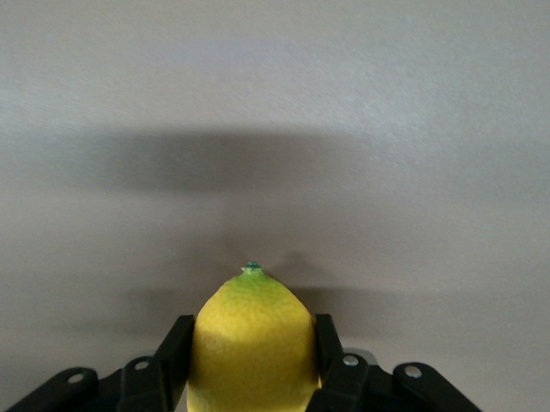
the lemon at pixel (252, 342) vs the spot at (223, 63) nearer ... The lemon at pixel (252, 342).
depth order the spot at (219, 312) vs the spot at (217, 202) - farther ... The spot at (217, 202).
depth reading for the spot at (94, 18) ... 15 centimeters.
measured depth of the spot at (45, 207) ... 17 centimeters.
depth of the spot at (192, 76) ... 15 centimeters.
